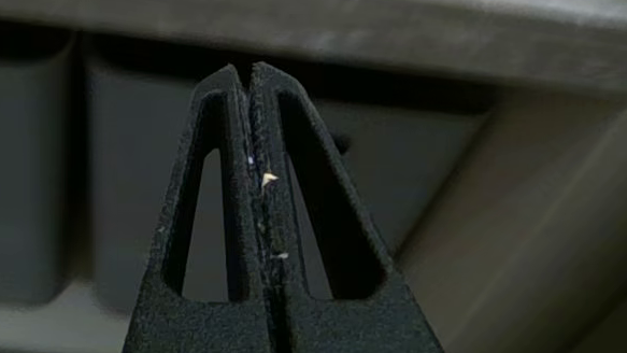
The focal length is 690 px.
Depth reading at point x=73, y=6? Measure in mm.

255

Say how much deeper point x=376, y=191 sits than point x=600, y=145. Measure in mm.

110

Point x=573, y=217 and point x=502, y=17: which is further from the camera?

point x=573, y=217

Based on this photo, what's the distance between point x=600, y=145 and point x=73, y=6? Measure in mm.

253

